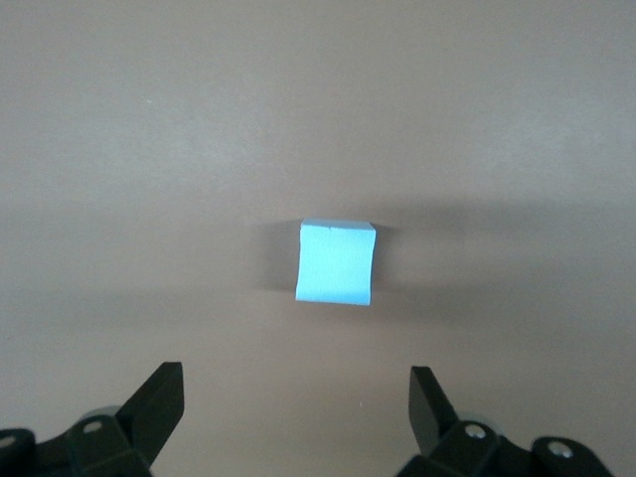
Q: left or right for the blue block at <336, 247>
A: right
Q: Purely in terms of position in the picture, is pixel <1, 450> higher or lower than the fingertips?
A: lower
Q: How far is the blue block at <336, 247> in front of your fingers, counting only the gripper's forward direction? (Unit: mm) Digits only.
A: 142
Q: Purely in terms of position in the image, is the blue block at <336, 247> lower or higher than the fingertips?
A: higher
